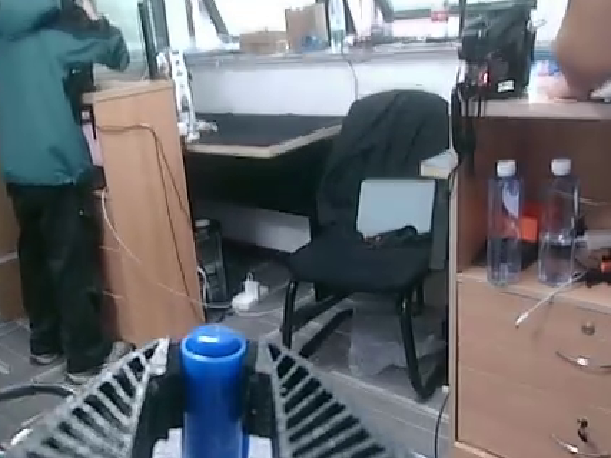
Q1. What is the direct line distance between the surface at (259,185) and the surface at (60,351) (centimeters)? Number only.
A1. 101.6

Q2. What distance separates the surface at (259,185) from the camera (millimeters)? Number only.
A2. 2679

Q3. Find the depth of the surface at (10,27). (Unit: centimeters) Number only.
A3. 183.2

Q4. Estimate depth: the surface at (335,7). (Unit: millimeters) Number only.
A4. 2475

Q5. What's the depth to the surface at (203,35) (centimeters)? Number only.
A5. 300.4

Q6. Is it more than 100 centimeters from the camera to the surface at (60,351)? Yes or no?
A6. yes

